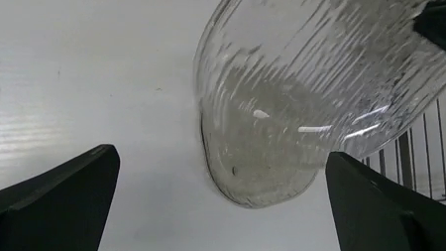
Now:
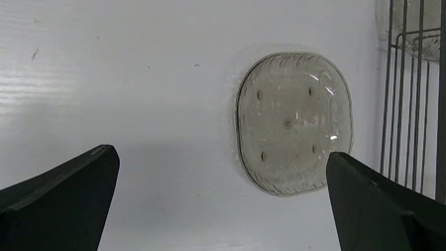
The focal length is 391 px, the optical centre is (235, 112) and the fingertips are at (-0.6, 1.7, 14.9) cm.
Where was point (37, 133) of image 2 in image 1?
[4, 169]
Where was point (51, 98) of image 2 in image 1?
[15, 134]
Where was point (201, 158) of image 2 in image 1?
[172, 179]
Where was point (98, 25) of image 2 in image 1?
[57, 60]
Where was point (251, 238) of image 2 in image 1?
out of view
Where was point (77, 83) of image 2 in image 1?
[41, 118]
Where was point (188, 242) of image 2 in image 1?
out of view
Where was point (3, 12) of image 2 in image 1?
out of view
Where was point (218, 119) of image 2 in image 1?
[185, 140]
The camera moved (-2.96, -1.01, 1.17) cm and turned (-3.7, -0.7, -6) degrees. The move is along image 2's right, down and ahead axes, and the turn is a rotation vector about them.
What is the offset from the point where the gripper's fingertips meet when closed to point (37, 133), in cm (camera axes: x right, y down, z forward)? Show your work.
Same point in image 1: (4, 169)
Lens distortion: small
With the camera's turn undone = (4, 169) rotated by (3.7, 0.7, 6) degrees = (8, 119)
Shift in x = 8 − 37 = -29 px
Pixels from centre = 8 − 235 = -227 px
Depth = (focal length × move right − pixels from centre × move ahead) / shift = (391 × (-2.96) − (-227) × 1.17) / (-29) = (-1157.36 − (-265.59)) / (-29) = -891.77 / (-29) = 30.8 cm
Right of the camera ≈ -15.8 cm
Down from the camera ≈ 1.7 cm
From the fingertips = (right, down, depth) − fingertips = (-15.8, 1.7, 30.8) − (-0.6, 1.7, 14.9) = (-15.2, 0.0, 15.9) cm
Would the fingertips close on that exact spot? no
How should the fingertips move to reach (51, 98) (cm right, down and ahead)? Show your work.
Same point in image 1: (15, 134)
Lens distortion: small
With the camera's turn undone = (15, 134) rotated by (3.7, 0.7, 6) degrees = (21, 86)
Shift in x = 21 − 51 = -30 px
Pixels from centre = 21 − 235 = -214 px
Depth = (focal length × move right − pixels from centre × move ahead) / shift = (391 × (-2.96) − (-214) × 1.17) / (-30) = (-1157.36 − (-250.38)) / (-30) = -906.98 / (-30) = 30.2 cm
Right of the camera ≈ -14.5 cm
Down from the camera ≈ -1.1 cm
From the fingertips = (right, down, depth) − fingertips = (-14.5, -1.1, 30.2) − (-0.6, 1.7, 14.9) = (-13.9, -2.8, 15.3) cm
Would the fingertips close on that exact spot? no
